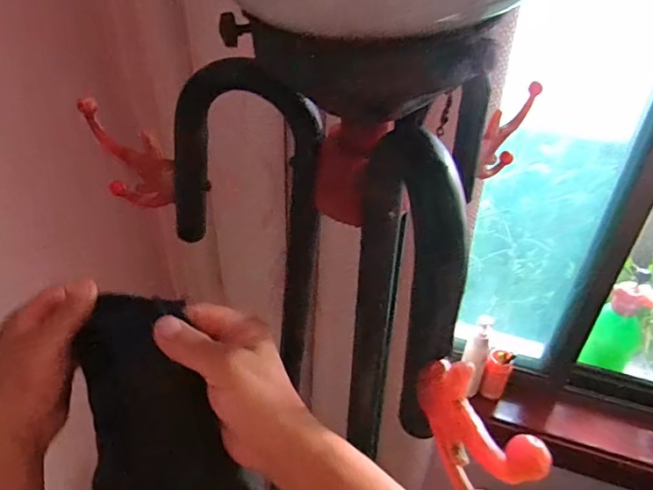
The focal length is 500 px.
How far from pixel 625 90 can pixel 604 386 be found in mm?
645

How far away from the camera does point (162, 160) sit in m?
0.30

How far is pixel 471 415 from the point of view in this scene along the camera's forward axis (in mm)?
171

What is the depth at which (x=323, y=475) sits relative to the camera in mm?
287

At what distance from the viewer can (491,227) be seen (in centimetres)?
156.1

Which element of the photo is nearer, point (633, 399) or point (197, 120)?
point (197, 120)

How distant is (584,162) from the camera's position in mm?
1202

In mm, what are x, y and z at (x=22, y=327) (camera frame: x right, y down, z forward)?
(-200, 54, 333)

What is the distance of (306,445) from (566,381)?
94.2 cm

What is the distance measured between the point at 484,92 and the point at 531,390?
0.94 meters

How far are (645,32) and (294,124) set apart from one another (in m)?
1.06

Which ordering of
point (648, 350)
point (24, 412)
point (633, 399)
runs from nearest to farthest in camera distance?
point (24, 412) < point (633, 399) < point (648, 350)

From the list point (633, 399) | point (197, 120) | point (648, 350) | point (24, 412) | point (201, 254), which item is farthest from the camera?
point (648, 350)

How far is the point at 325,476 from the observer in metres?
0.29

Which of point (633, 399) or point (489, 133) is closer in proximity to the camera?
point (489, 133)

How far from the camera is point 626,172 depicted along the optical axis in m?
0.81

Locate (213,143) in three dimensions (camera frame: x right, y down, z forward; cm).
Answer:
(-16.0, -14.3, 71.3)

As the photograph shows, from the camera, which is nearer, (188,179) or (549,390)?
(188,179)

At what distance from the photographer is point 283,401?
0.968 ft

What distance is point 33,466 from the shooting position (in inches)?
12.25

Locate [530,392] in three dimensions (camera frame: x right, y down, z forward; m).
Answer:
(0.442, 0.318, 1.085)

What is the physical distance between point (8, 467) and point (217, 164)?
0.49m

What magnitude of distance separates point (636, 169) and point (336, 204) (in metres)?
0.72
